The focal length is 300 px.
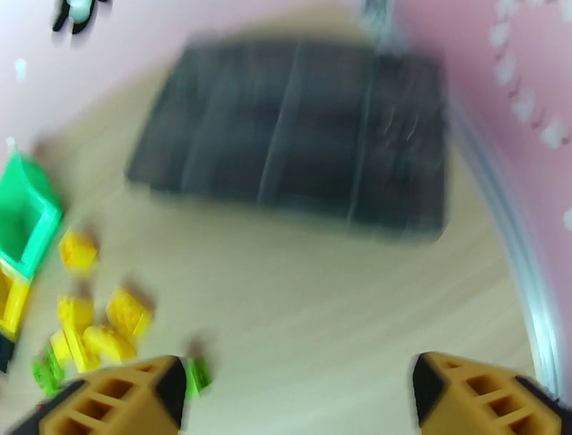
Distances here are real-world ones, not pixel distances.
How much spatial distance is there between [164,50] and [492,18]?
1.460 ft

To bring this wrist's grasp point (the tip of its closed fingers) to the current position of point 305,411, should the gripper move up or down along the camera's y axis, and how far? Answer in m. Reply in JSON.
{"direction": "down", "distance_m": 0.123}

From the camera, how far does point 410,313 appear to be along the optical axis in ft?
0.81

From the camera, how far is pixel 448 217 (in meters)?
0.26

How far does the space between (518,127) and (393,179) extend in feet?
0.66

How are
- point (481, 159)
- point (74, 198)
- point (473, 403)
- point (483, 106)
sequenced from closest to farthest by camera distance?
point (473, 403) → point (481, 159) → point (483, 106) → point (74, 198)

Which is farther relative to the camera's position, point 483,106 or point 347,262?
point 483,106

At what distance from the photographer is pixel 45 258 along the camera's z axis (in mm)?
323

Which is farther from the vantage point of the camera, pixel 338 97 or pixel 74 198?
pixel 74 198

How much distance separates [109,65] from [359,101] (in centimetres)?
37.8

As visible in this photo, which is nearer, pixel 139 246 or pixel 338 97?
pixel 338 97

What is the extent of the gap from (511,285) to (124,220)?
0.43 metres

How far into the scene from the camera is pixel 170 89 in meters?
0.27

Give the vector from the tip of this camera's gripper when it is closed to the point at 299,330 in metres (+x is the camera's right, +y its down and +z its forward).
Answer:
(0.000, 0.045, 0.169)

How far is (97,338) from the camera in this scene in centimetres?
25.0

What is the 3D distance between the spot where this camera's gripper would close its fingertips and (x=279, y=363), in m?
0.18

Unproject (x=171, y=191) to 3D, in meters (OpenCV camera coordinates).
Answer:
(-0.110, -0.030, 0.248)

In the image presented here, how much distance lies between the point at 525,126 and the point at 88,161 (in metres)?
0.57

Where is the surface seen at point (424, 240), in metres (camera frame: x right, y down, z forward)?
(0.119, 0.014, 0.262)

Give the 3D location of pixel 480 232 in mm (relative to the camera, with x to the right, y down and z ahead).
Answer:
(182, 7, 254)

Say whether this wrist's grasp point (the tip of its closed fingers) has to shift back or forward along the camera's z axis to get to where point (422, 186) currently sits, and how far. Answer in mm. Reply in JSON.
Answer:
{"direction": "forward", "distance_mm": 124}

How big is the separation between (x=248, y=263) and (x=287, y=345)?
8.4cm

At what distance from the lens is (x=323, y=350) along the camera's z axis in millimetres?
252

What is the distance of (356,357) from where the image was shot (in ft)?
0.81

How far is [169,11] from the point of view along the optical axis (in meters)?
0.30

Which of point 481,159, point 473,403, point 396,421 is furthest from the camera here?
point 481,159

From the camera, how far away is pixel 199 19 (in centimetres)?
33.7
